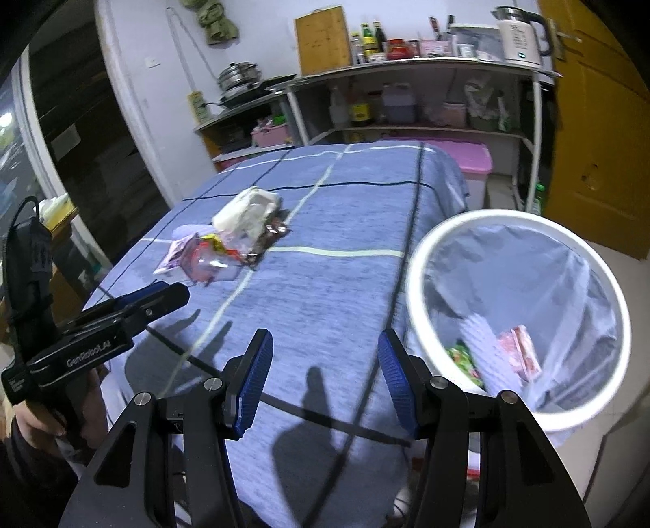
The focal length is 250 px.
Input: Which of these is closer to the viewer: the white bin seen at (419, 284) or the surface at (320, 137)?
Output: The white bin seen at (419, 284).
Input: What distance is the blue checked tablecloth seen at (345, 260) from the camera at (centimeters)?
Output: 22.9 cm.
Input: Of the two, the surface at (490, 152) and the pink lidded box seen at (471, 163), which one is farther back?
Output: The surface at (490, 152).
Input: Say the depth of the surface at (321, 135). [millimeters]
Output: 1080 mm.
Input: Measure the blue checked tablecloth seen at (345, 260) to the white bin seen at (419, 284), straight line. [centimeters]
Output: 7.2 cm.
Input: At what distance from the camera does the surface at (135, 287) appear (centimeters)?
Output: 29.8 cm.
